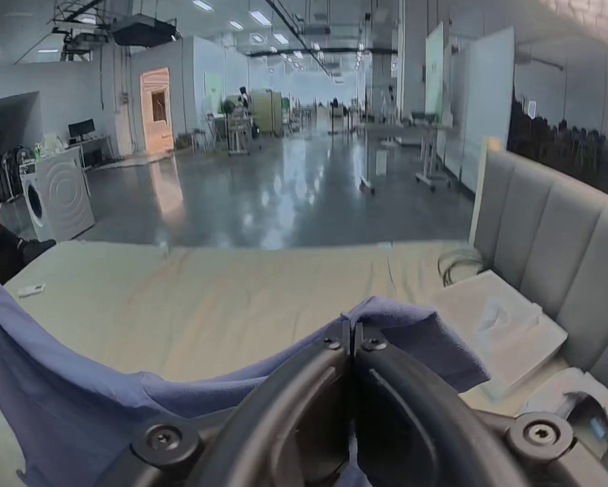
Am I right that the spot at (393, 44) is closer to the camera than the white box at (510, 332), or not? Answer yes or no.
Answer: no
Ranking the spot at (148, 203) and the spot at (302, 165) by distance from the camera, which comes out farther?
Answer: the spot at (302, 165)
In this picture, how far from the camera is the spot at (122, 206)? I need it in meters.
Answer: approximately 3.18m
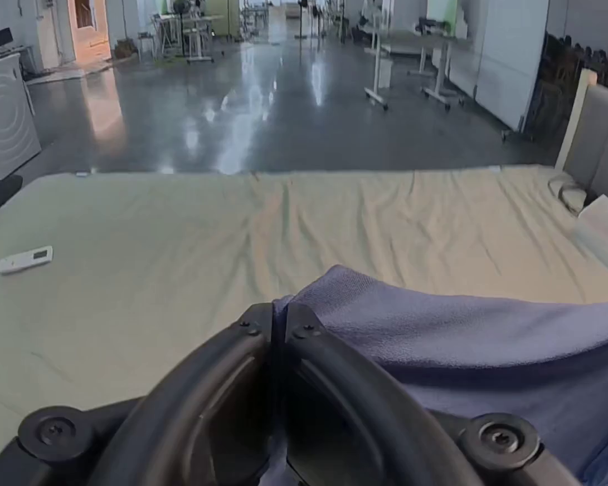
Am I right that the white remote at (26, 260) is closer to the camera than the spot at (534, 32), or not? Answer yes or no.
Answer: yes
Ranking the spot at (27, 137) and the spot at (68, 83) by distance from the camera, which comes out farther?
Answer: the spot at (68, 83)
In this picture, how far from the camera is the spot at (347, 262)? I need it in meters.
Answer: approximately 0.65m
